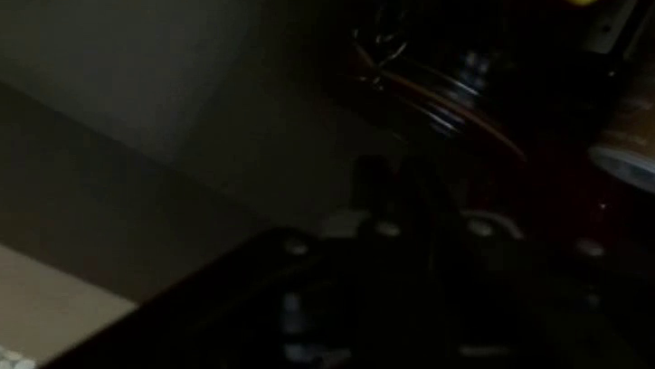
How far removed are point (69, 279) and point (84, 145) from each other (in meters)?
0.194

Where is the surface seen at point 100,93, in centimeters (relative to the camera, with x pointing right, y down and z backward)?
(-13.5, -5.4, -38.3)

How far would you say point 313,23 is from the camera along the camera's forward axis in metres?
0.421

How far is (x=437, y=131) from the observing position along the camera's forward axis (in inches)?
13.53

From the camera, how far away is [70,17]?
37.2 cm

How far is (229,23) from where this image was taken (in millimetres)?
404

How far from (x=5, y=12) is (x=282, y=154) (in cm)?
18.5

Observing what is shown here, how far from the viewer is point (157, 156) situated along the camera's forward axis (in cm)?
40.1

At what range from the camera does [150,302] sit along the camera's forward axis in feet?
0.338

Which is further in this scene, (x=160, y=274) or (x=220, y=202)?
(x=220, y=202)

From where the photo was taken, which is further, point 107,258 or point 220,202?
point 220,202

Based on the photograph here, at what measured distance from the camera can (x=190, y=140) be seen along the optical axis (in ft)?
1.334

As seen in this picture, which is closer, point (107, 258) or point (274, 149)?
point (107, 258)

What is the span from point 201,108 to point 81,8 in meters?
0.092

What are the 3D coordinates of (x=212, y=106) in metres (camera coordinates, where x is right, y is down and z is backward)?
(-0.073, -0.049, -0.408)

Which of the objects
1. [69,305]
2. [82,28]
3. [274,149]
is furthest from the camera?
[274,149]

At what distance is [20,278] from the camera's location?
0.132 m

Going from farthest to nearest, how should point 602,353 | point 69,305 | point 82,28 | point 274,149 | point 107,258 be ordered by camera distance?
point 274,149 → point 82,28 → point 107,258 → point 69,305 → point 602,353

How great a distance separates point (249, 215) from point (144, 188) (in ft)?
0.377

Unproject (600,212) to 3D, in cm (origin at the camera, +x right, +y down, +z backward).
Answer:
(14.3, 1.4, -36.4)

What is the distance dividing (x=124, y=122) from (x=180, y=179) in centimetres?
5.0

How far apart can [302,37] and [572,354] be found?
0.353 m

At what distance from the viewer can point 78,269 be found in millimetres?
141
